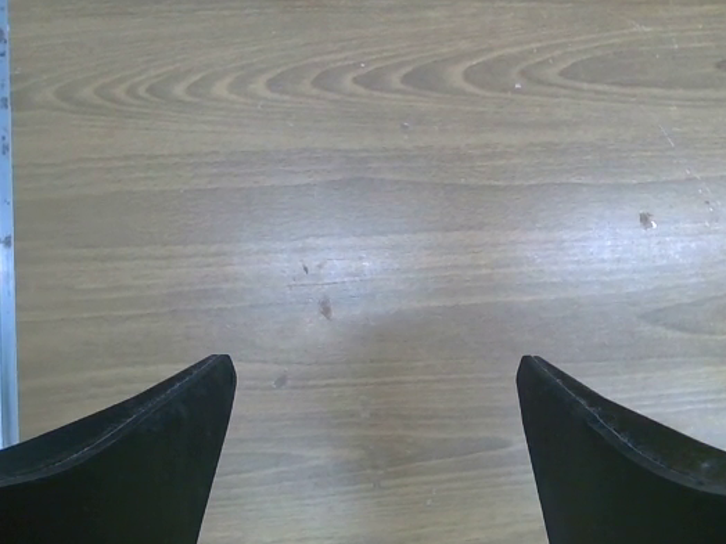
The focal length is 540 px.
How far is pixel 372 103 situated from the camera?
1.037 feet

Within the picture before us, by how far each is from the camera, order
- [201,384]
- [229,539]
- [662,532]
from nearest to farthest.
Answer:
[662,532] → [201,384] → [229,539]

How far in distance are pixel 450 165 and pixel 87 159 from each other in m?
0.205

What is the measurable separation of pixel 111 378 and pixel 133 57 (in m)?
0.182

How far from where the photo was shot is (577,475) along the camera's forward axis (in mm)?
98

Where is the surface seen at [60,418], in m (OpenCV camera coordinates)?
(-0.168, 0.082, 0.307)

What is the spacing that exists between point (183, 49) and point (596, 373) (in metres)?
0.301

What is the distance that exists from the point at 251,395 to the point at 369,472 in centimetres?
8.0

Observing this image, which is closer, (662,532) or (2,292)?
(662,532)

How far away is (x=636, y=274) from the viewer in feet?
1.006

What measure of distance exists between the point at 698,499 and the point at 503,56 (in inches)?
11.94

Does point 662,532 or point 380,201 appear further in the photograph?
point 380,201

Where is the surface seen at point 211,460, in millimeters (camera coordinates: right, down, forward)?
(-37, 47, 134)

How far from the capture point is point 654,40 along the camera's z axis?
1.037 ft

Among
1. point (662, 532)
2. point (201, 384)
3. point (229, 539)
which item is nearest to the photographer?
point (662, 532)

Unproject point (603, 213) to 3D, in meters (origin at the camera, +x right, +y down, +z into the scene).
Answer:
(0.140, -0.034, 0.310)

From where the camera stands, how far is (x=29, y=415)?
12.10 inches

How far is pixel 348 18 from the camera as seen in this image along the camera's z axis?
1.049 ft

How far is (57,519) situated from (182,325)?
0.241 meters

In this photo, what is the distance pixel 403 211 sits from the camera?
312mm

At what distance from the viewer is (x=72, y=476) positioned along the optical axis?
79mm

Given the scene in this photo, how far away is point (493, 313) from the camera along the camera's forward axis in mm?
307
